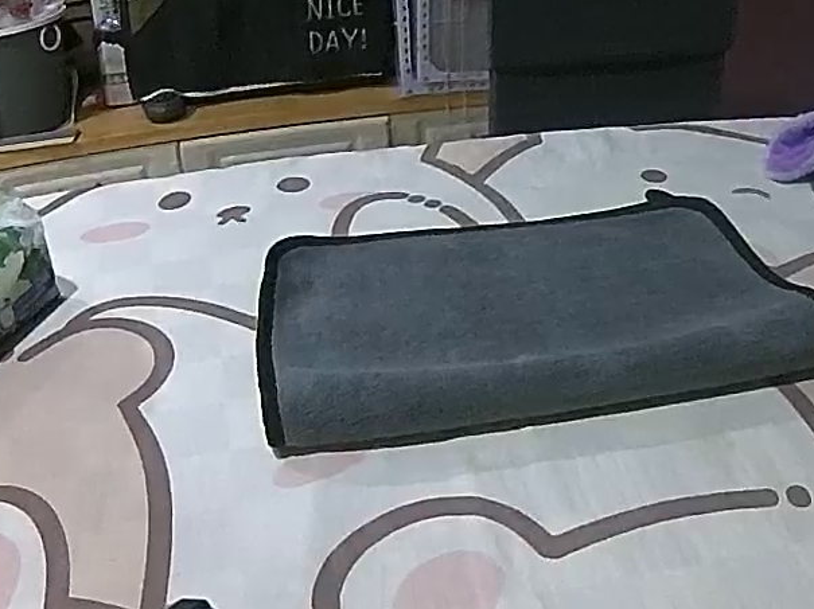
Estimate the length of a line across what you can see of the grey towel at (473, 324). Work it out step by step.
True size ≈ 29.5 cm
Edge pixels: (257, 351), (788, 285)
Apparent size = √((788 - 257)² + (351 - 285)²) = 535 px
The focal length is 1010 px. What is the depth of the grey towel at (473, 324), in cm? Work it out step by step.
Depth = focal length × true size / apparent size = 1010 × 29.5 / 535 = 55.7 cm
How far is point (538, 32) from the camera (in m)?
1.32
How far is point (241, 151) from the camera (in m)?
2.13
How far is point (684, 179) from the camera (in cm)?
71.9
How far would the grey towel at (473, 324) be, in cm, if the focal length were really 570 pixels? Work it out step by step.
Depth = focal length × true size / apparent size = 570 × 29.5 / 535 = 31.4 cm
